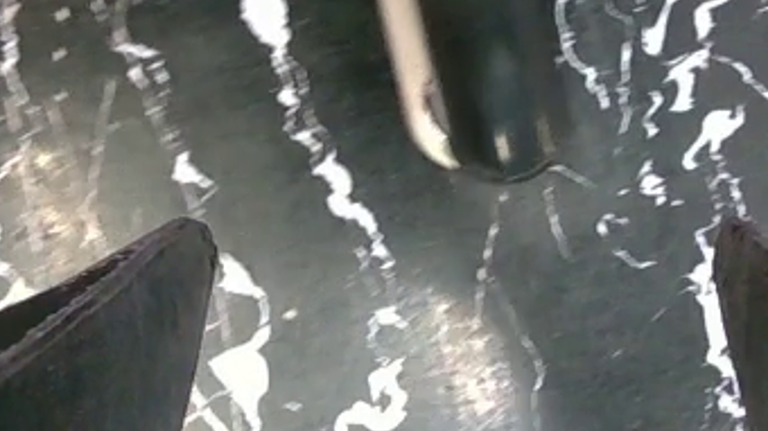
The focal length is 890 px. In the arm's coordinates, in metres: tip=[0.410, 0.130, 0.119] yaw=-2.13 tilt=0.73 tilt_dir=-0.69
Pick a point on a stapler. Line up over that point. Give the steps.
Stapler: pixel (464, 23)
Where the gripper would land: (427, 150)
Error right in the image: about 0.005 m
Error up in the image: about 0.036 m
Image right, in the arm's axes = (cos(yaw), sin(yaw)) = (cos(-2.13), sin(-2.13)) = (-0.531, -0.848)
Image up, in the arm's axes = (-sin(yaw), cos(yaw)) = (0.848, -0.531)
Move = error right * image right + error up * image up = 0.005 * (-0.531, -0.848) + 0.036 * (0.848, -0.531) = (0.028, -0.023) m
Target = tip + move = (0.410, 0.130) + (0.028, -0.023) = (0.438, 0.107) m
Distance to move = sqrt(0.028^2 + (-0.023)^2) = 0.036 m
Lined up before the move (within 0.02 m)? 0.036 >= 0.02, so no
